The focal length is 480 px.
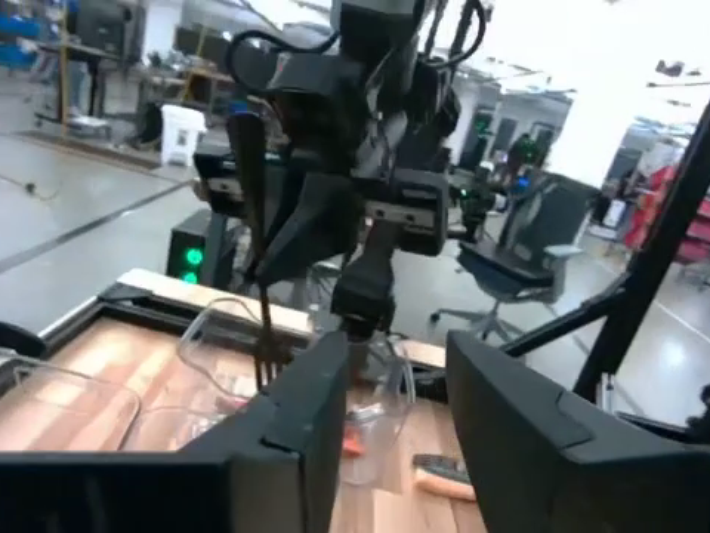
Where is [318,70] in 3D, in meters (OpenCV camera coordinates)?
(-0.022, -0.121, 0.296)

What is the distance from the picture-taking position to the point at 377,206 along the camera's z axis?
314 millimetres

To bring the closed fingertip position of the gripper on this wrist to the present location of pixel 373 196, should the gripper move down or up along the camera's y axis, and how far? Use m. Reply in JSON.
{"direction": "up", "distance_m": 0.065}

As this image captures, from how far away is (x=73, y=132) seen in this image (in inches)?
196.88

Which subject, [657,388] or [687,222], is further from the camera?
[657,388]

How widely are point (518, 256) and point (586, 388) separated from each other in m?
2.32

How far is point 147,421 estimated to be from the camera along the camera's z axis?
1.703ft

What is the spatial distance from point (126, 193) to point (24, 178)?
2.427 feet

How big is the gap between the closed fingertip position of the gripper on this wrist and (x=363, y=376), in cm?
58.8

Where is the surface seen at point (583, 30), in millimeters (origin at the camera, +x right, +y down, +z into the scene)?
(2137, -2207, 4452)

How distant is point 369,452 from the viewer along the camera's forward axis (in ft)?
1.84

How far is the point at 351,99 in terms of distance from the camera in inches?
11.70

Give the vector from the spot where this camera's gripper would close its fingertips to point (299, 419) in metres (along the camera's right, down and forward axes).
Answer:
(-0.018, 0.001, -0.044)

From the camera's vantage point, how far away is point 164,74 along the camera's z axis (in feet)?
16.08

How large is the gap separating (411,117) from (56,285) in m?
2.58

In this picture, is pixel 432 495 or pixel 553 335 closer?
pixel 432 495

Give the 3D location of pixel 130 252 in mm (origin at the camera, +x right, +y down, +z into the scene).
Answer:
(-1420, -89, 3030)

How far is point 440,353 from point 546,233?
7.440 ft

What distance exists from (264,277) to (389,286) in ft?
1.32

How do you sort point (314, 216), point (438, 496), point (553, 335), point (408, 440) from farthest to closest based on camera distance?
point (553, 335) > point (408, 440) > point (438, 496) > point (314, 216)

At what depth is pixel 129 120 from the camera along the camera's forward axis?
5.06 metres

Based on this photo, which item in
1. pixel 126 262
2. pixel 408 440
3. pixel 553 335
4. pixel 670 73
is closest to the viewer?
pixel 408 440

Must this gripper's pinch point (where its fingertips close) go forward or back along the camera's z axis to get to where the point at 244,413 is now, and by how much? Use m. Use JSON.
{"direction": "back", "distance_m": 0.042}

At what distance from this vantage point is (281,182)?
311mm

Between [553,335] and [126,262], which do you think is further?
[126,262]

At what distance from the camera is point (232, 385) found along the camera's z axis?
617 millimetres

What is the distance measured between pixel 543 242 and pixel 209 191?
2786 millimetres
